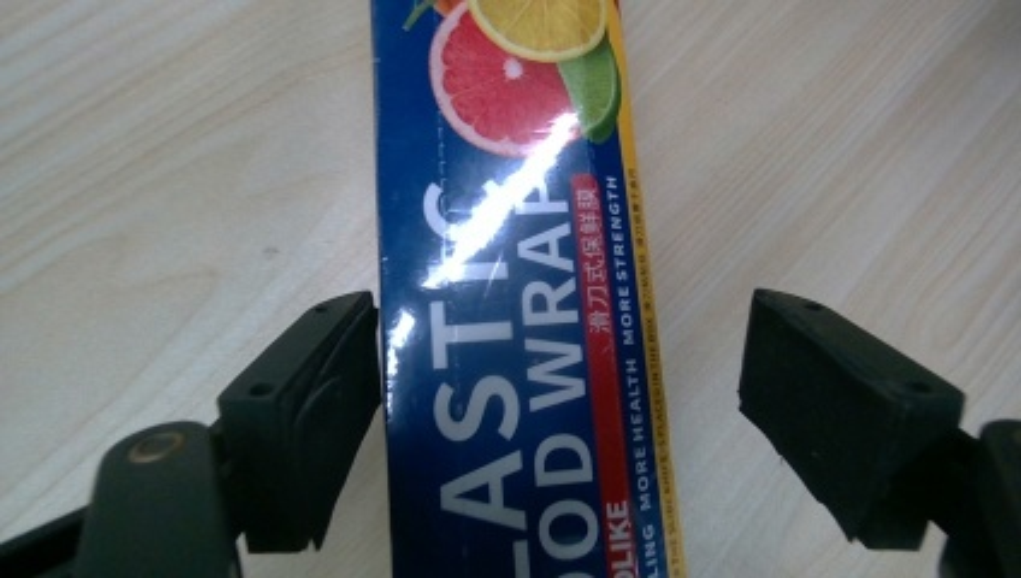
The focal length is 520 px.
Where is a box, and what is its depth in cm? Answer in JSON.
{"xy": [526, 408], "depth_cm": 8.9}
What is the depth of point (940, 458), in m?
0.067
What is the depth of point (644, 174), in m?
0.161
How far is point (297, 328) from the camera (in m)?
0.080
